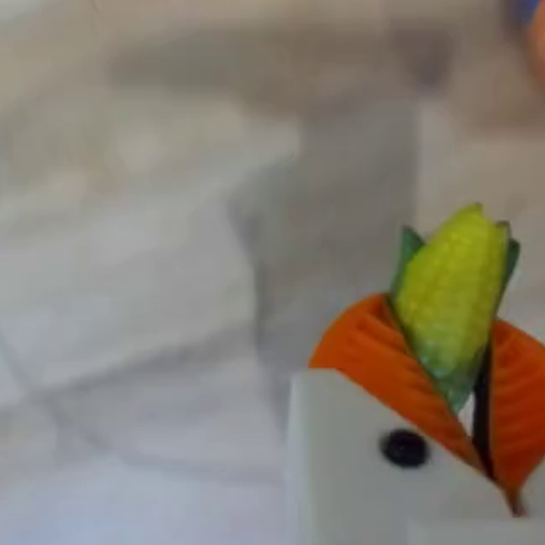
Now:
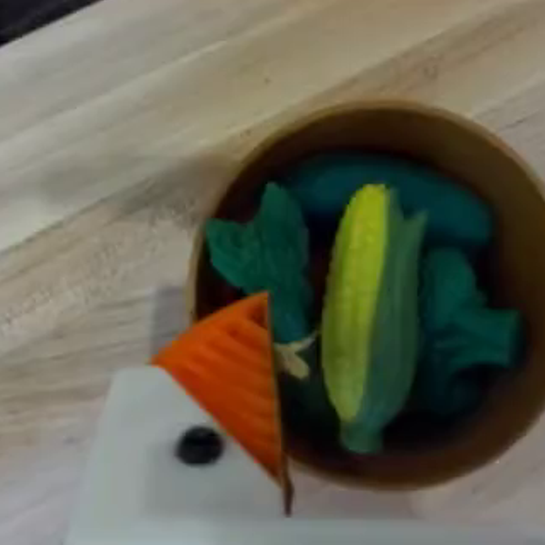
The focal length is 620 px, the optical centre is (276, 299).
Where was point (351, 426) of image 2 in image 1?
moved
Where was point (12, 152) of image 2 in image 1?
out of view
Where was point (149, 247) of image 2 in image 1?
out of view
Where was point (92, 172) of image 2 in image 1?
out of view
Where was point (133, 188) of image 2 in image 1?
out of view
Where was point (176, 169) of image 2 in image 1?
out of view
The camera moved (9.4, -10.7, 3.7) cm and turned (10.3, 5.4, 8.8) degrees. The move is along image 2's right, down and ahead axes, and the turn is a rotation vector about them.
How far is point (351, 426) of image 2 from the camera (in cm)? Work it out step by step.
Same point in image 1: it moved, so can't triangulate
Depth by eye ≈ 21.9 cm
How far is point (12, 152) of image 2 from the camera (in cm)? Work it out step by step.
Same point in image 1: out of view, so can't triangulate
Depth by eye ≈ 29.9 cm
